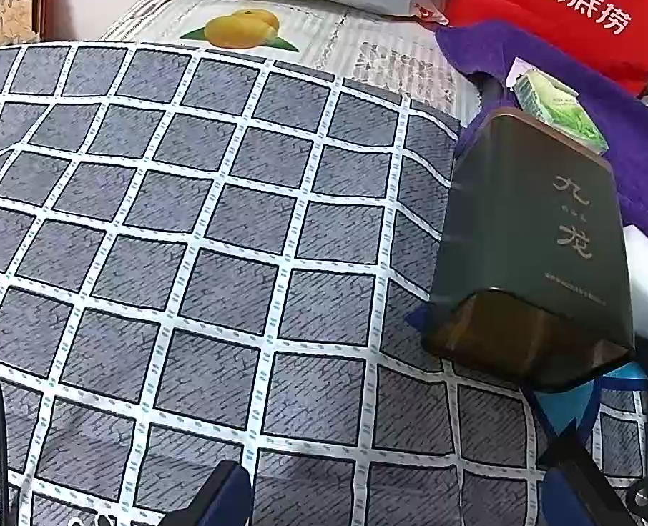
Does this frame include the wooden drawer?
no
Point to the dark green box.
(537, 255)
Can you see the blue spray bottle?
no
